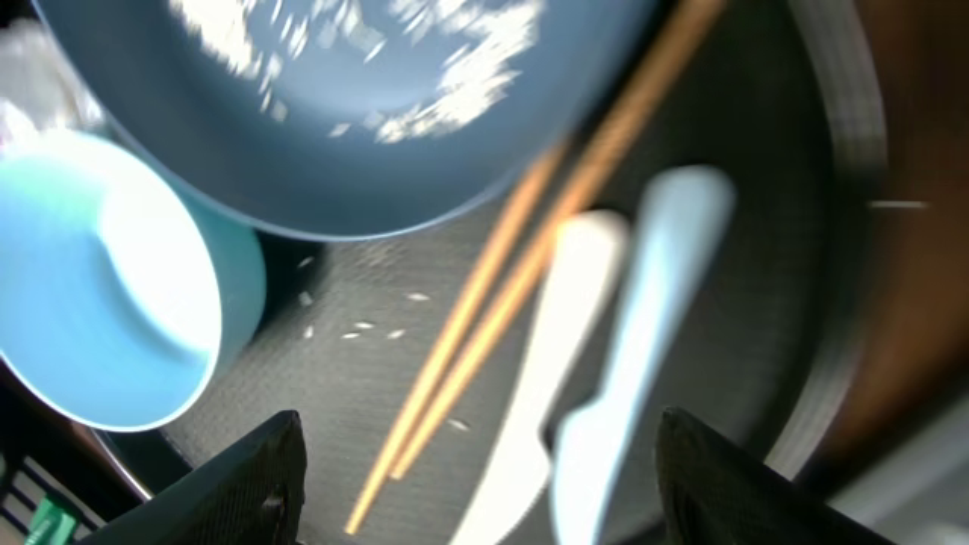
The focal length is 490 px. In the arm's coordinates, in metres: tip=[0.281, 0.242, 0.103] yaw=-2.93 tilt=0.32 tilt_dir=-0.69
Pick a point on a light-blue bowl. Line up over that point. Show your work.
Light-blue bowl: at (132, 271)
Going straight down, the gripper lands at: (535, 312)
Gap right in the image ≈ -0.196 m
Gap up in the image ≈ 0.008 m
Image right, in the arm's axes = (cos(yaw), sin(yaw)) = (cos(-2.93), sin(-2.93)) = (-0.978, -0.210)
Image up, in the arm's axes = (-sin(yaw), cos(yaw)) = (0.210, -0.978)
Move = gap right × image right + gap up × image up = -0.196 × (-0.978, -0.210) + 0.008 × (0.210, -0.978) = (0.193, 0.033) m
Target = tip + move = (0.281, 0.242) + (0.193, 0.033) = (0.474, 0.275) m
Distance to move = √(0.193² + 0.033²) = 0.196 m
Lined up to begin with (within 0.02 m)? 0.196 ≥ 0.02, so no
